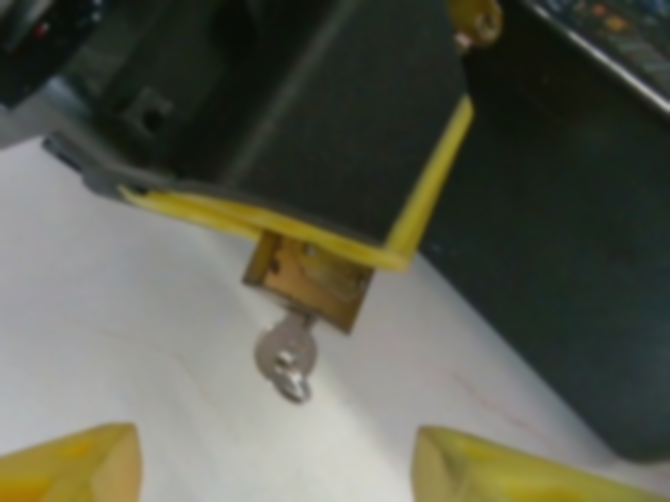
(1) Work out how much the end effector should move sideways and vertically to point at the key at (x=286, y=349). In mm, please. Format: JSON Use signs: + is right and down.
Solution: {"right_mm": 2, "down_mm": -3}
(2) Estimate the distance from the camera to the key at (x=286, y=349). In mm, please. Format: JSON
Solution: {"answer_mm": 116}
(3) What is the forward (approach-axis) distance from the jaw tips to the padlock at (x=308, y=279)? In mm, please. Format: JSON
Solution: {"answer_mm": 25}
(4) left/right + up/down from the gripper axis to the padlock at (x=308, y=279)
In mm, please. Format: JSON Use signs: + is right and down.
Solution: {"right_mm": 6, "down_mm": -22}
